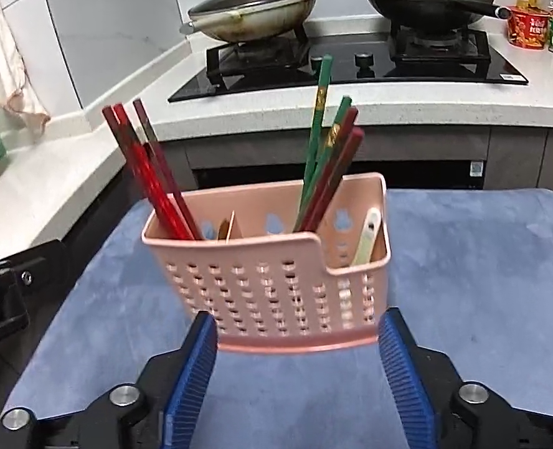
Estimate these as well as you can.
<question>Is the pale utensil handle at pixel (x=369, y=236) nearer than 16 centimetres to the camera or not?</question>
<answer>no</answer>
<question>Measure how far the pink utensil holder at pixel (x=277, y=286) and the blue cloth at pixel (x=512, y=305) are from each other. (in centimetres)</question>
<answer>Best guess: 24.3 centimetres.</answer>
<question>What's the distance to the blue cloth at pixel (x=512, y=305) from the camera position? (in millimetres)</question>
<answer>It's about 332 millimetres away.</answer>
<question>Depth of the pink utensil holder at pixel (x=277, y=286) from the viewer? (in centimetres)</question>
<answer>Close to 29.3 centimetres.</answer>
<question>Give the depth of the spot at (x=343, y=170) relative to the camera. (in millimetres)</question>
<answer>About 230 millimetres.</answer>
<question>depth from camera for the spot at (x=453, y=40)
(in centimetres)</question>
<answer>Maybe 75.7 centimetres.</answer>
